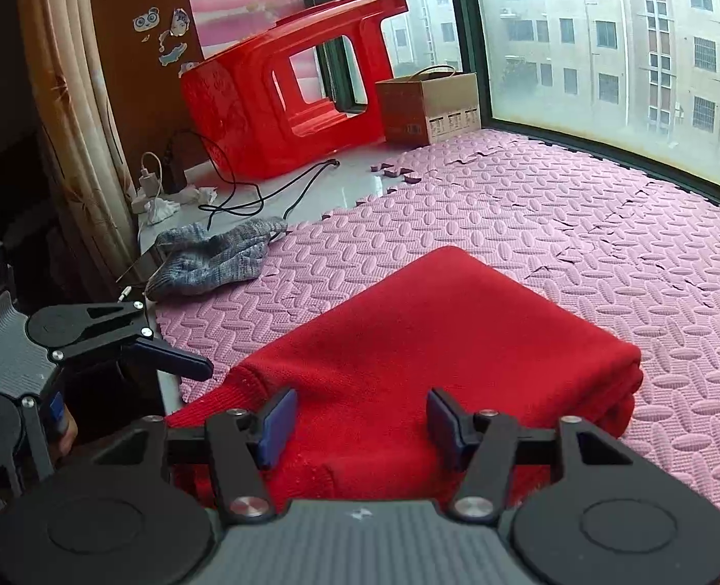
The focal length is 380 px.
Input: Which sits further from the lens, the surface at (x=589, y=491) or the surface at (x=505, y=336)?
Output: The surface at (x=505, y=336)
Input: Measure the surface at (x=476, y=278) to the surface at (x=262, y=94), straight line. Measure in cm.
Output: ~59.6 centimetres
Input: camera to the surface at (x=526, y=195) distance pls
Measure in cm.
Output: ~46.6 centimetres
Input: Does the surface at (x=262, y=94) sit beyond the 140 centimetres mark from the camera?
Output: No
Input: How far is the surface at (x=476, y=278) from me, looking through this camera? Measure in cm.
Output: ~22.3 centimetres
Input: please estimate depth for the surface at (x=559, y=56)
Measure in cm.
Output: ~56.6 centimetres
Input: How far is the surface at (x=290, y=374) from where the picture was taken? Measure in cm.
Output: ~15.0 centimetres
